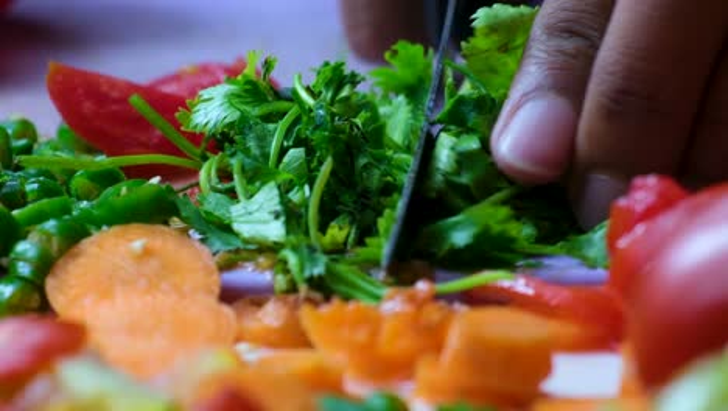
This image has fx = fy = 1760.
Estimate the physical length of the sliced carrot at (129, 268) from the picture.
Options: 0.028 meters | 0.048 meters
0.028 meters
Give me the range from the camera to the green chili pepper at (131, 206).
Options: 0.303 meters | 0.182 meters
0.303 meters
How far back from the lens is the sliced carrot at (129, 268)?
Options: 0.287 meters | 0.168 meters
0.287 meters
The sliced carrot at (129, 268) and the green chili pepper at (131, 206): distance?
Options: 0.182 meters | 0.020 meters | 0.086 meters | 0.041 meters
0.020 meters
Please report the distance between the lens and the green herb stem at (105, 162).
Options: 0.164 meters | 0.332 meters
0.332 meters
